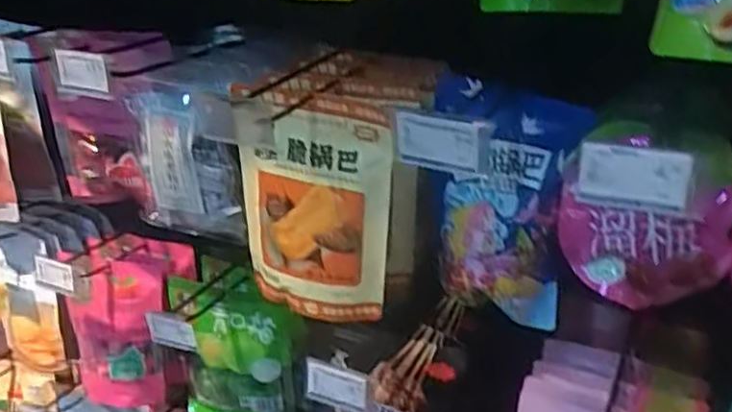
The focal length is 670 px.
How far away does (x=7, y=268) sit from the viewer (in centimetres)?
106.0

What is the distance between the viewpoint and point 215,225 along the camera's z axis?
0.861m

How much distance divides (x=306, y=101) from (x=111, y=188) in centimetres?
40.1

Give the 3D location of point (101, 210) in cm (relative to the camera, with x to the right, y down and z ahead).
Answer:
(-42.6, 0.8, 109.5)

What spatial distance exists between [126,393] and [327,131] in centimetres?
56.6

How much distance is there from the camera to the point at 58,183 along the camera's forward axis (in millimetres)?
1041

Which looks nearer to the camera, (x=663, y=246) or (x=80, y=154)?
(x=663, y=246)

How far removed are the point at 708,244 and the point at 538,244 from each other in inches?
6.30

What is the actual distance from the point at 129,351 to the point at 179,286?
15.1cm

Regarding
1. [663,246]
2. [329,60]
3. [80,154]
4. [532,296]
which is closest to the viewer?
[663,246]

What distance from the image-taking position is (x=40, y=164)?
1.037 m

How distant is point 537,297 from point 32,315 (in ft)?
2.641

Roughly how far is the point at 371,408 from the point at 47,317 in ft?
1.896

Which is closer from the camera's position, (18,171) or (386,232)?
(386,232)

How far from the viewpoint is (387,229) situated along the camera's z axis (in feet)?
2.439

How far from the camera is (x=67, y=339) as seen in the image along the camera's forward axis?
1073 millimetres

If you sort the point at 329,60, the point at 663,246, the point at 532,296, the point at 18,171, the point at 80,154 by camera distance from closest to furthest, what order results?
1. the point at 663,246
2. the point at 532,296
3. the point at 329,60
4. the point at 80,154
5. the point at 18,171

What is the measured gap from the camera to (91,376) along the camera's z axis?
3.331ft

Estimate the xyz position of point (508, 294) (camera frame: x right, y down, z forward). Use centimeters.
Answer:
(15.1, 9.3, 70.5)

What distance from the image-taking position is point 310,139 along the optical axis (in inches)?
28.95

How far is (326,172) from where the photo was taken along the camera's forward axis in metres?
0.726

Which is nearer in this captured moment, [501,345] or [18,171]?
[501,345]

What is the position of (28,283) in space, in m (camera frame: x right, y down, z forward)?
(-0.516, 0.119, 1.043)
